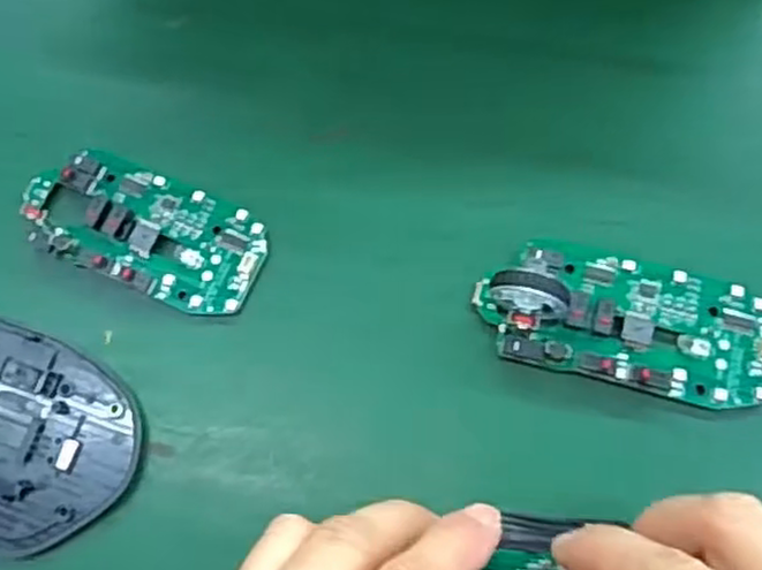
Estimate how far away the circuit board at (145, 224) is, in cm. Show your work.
Edges: (29, 182), (257, 280)
Real span ~ 9.6 cm
Span in the image = sqrt((257 - 29)**2 + (280 - 182)**2) = 248 px
Focal length ~ 790 px
Distance from the camera = focal length * real span / span in the image = 790 * 9.6 / 248 = 30.6 cm
